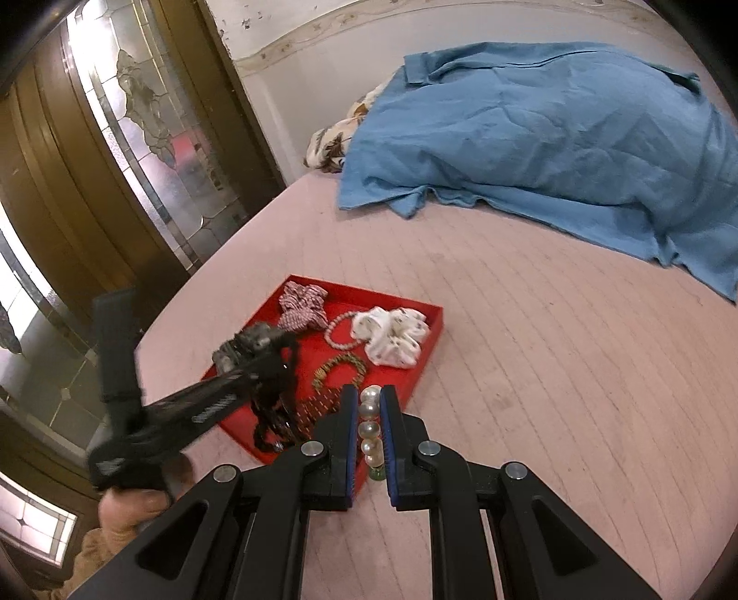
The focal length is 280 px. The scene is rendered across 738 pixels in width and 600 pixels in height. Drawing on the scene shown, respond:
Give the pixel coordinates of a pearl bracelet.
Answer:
(370, 432)

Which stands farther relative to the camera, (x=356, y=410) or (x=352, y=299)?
(x=352, y=299)

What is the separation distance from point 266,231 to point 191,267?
0.494m

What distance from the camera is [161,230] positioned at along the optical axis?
76.2 centimetres

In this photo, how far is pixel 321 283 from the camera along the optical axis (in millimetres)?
388

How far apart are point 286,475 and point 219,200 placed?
1.137m

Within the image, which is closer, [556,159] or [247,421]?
[247,421]

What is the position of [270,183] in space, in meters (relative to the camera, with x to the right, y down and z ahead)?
(-0.410, -0.592, 1.093)

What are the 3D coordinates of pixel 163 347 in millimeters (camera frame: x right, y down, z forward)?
(-401, 58, 460)

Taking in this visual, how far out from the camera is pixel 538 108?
33.2 centimetres

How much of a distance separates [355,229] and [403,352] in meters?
0.319

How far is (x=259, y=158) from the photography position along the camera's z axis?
3.293 feet

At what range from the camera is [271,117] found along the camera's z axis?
37.10 inches

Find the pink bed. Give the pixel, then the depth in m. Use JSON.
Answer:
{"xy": [554, 369], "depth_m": 0.254}

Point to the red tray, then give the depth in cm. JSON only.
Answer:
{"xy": [427, 337], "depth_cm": 28.6}

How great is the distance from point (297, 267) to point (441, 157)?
0.347m

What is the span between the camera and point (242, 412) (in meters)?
0.306

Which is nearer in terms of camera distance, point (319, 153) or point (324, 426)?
point (324, 426)

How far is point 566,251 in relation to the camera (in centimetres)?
35.5

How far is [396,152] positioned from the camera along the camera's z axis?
0.519m
